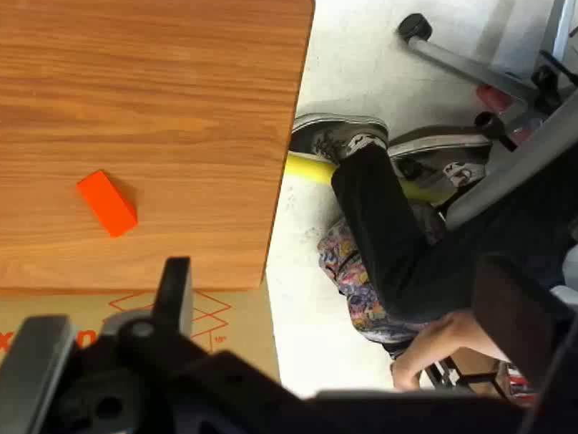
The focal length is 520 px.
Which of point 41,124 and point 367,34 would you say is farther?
point 367,34

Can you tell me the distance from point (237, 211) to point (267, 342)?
0.146 m

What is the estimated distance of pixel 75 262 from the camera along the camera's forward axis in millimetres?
547

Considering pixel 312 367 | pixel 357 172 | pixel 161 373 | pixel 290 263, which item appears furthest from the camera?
pixel 312 367

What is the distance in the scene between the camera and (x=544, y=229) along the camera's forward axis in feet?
2.994

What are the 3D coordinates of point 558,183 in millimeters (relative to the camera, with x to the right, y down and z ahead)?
(454, -56, 927)

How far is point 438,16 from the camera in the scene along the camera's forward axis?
1259 millimetres

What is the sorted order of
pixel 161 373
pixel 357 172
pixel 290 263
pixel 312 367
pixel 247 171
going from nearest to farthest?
pixel 161 373
pixel 247 171
pixel 357 172
pixel 290 263
pixel 312 367

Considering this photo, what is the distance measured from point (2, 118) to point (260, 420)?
0.460m

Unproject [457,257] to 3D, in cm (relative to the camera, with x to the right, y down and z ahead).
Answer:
(31.1, 7.5, 100.3)

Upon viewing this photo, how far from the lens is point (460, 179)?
1.383m

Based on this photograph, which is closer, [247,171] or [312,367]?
[247,171]

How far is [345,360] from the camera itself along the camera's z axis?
1.805 meters

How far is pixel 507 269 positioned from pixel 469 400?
6.3 centimetres

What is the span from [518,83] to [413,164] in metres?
0.306

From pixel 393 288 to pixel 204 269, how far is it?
56.8 centimetres

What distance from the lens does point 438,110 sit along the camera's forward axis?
1391 mm

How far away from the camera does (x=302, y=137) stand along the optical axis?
4.386 feet

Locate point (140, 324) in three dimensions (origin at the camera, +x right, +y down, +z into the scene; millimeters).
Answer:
(-32, 24, 112)

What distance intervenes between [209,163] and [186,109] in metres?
0.061

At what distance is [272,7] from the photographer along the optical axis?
45.1 centimetres

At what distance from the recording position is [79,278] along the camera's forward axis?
559 mm
